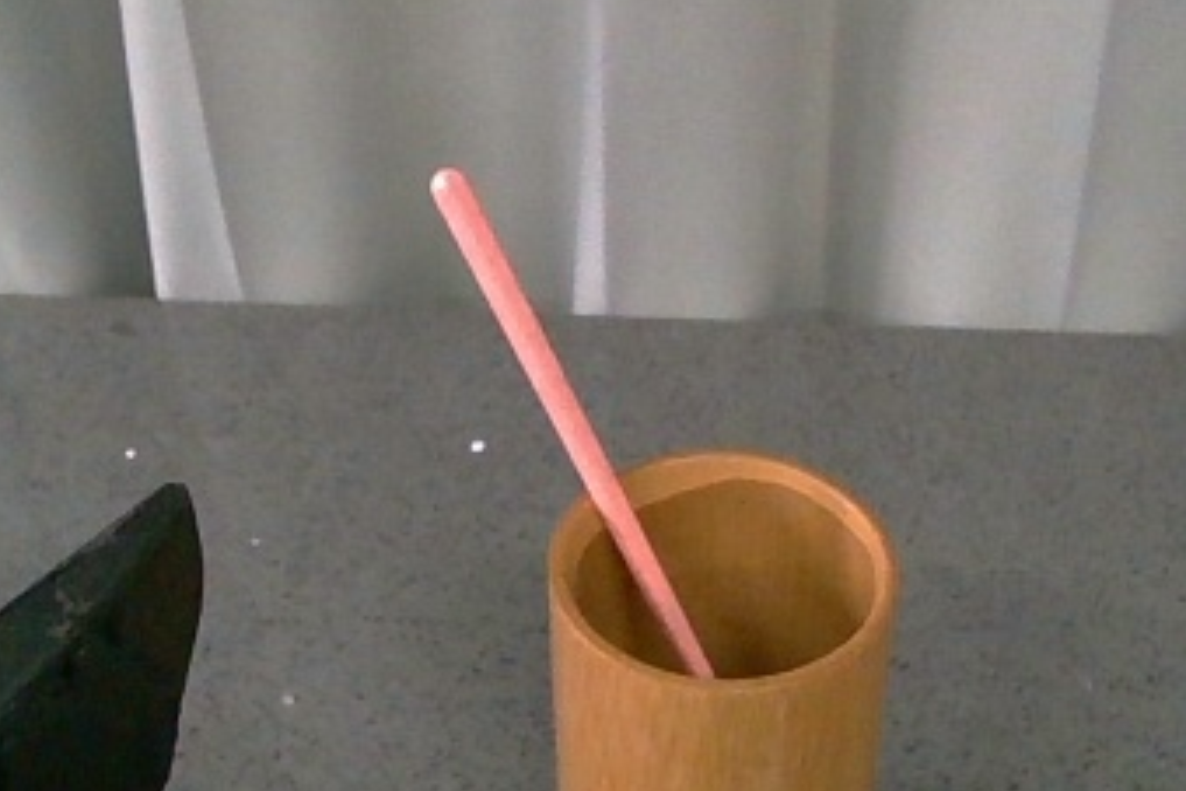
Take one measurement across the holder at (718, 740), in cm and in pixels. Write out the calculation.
Physical size ≈ 7.4 cm
Edge pixels: (558, 743), (876, 743)
Size in the image = 876 − 558 = 318 px
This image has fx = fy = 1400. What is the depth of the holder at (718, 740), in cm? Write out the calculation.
Depth = focal length × physical size ÷ size in the image = 1400 × 7.4 ÷ 318 = 32.6 cm
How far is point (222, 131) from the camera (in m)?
0.61
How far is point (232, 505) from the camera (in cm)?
53.6
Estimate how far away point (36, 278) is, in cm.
66.9
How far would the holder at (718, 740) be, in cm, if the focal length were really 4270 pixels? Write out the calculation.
Depth = focal length × physical size ÷ size in the image = 4270 × 7.4 ÷ 318 = 99.4 cm
